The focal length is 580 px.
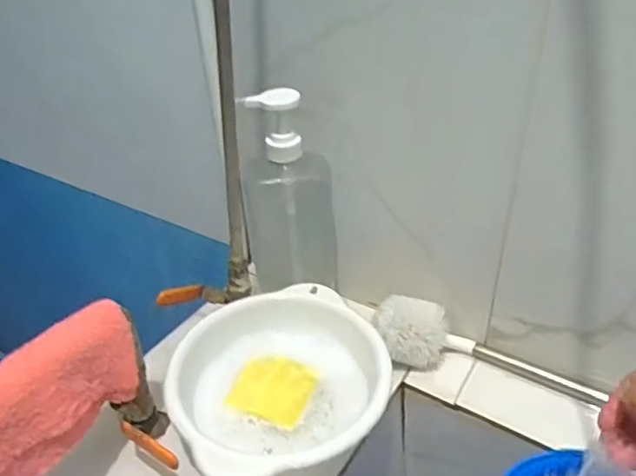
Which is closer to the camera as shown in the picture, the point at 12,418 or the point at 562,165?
the point at 12,418

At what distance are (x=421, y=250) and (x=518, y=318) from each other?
12.0 centimetres

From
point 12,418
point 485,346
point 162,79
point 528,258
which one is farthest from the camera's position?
point 162,79

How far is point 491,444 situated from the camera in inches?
27.05

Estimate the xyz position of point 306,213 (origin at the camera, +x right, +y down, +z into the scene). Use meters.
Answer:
(-0.013, -0.026, 0.619)

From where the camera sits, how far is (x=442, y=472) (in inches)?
27.11

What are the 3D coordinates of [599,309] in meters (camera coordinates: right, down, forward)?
(0.260, 0.066, 0.537)

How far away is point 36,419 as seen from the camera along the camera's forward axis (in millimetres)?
431

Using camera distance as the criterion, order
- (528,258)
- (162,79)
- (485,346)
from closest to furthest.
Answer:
1. (528,258)
2. (485,346)
3. (162,79)

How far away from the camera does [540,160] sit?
0.498 m

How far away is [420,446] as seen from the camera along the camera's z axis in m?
0.689

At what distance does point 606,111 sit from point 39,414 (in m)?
0.488

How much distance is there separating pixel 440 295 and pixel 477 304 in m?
0.042

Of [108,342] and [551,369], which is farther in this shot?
[551,369]

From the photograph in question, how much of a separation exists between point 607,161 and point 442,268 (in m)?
0.210

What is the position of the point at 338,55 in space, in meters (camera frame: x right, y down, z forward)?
(0.020, -0.178, 0.566)

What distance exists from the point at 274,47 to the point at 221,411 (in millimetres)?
374

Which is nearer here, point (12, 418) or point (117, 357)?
point (12, 418)

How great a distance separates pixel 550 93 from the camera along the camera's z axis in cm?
46.4

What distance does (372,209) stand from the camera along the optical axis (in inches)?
24.81

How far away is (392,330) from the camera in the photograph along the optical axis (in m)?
0.600

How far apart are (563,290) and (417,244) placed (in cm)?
15.3

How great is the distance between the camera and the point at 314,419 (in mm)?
546
